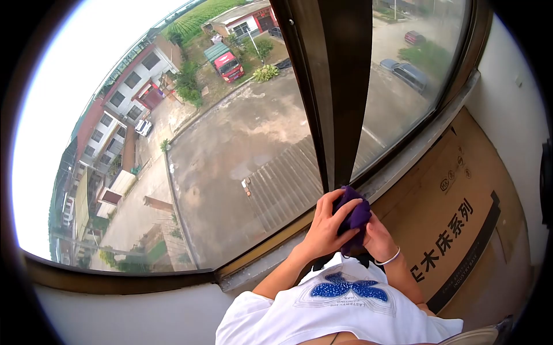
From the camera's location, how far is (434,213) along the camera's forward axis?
116.0 cm

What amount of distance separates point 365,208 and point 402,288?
0.737 feet

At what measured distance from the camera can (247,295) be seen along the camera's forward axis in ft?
1.122

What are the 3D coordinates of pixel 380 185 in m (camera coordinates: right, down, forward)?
(0.463, 0.011, 0.763)

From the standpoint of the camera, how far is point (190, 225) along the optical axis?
6402mm

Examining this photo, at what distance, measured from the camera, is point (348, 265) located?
1.406 ft

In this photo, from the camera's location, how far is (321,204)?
0.357m

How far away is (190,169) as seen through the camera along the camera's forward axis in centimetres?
703.6

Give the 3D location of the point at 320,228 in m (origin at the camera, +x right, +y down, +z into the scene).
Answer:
(0.073, 0.090, 0.342)

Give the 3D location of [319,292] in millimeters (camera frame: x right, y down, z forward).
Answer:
(66, 200, 277)

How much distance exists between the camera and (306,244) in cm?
34.8

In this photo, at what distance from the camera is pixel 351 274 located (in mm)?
390

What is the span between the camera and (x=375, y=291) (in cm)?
25.2
